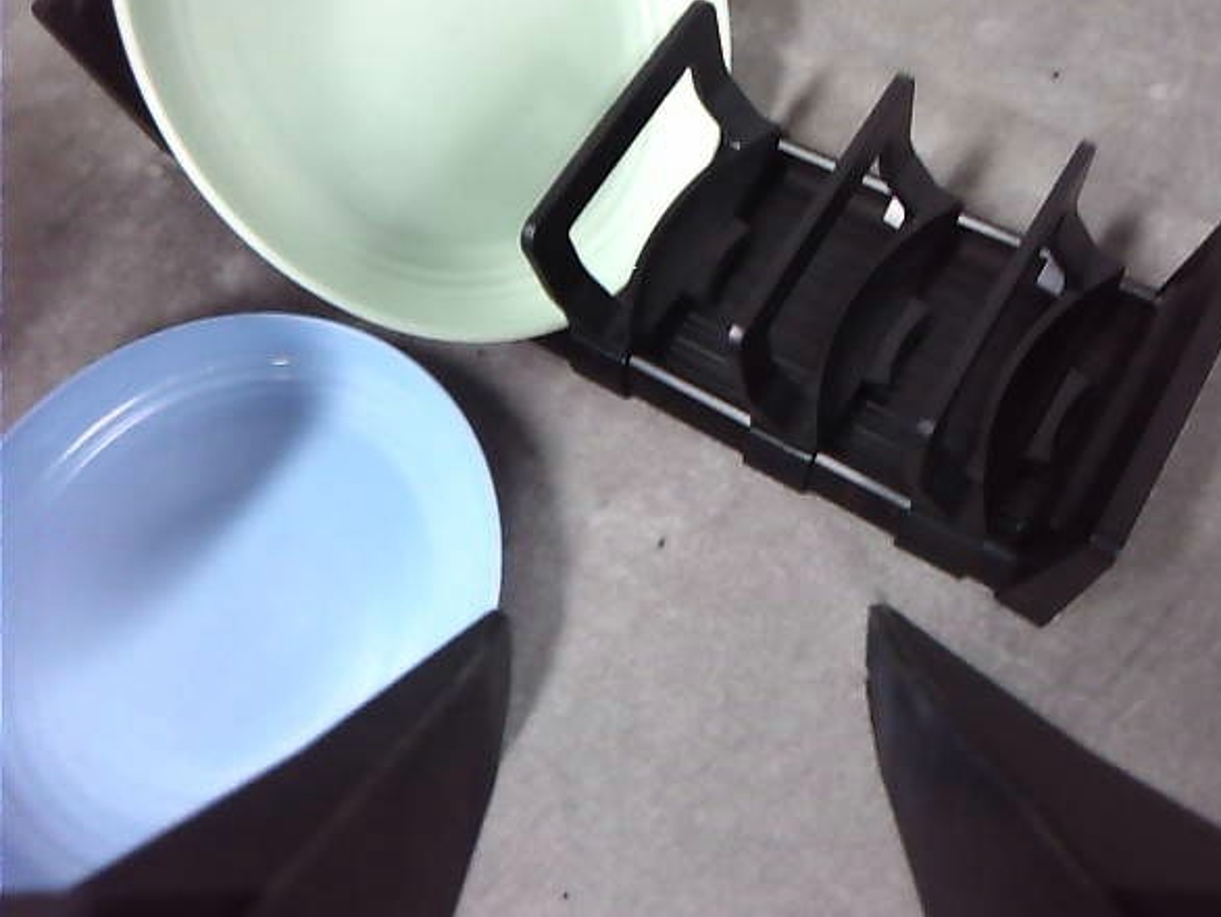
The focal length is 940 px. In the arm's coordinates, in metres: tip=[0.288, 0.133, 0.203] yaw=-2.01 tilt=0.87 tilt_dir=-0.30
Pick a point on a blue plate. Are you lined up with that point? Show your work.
Blue plate: pixel (230, 563)
Where the gripper would land if it went straight down: (778, 794)
Offset right in the image: about -0.180 m
Offset up in the image: about 0.072 m
Image right, in the arm's axes = (cos(yaw), sin(yaw)) = (cos(-2.01), sin(-2.01)) = (-0.425, -0.905)
Image up, in the arm's axes = (-sin(yaw), cos(yaw)) = (0.905, -0.425)
Move = offset right * image right + offset up * image up = -0.180 * (-0.425, -0.905) + 0.072 * (0.905, -0.425) = (0.142, 0.132) m
New position = tip + move = (0.288, 0.133) + (0.142, 0.132) = (0.430, 0.265) m
Distance to move = sqrt(0.142^2 + 0.132^2) = 0.194 m
Lined up (within 0.02 m)? 0.194 >= 0.02, so no
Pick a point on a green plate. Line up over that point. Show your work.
Green plate: pixel (396, 103)
Where the gripper would land if it went straight down: (778, 794)
Offset right in the image: about -0.106 m
Offset up in the image: about 0.194 m
Image right, in the arm's axes = (cos(yaw), sin(yaw)) = (cos(-2.01), sin(-2.01)) = (-0.425, -0.905)
Image up, in the arm's axes = (-sin(yaw), cos(yaw)) = (0.905, -0.425)
Move = offset right * image right + offset up * image up = -0.106 * (-0.425, -0.905) + 0.194 * (0.905, -0.425) = (0.221, 0.013) m
New position = tip + move = (0.288, 0.133) + (0.221, 0.013) = (0.509, 0.146) m
Distance to move = sqrt(0.221^2 + 0.013^2) = 0.221 m
Lined up already (within 0.02 m)? 0.221 >= 0.02, so no
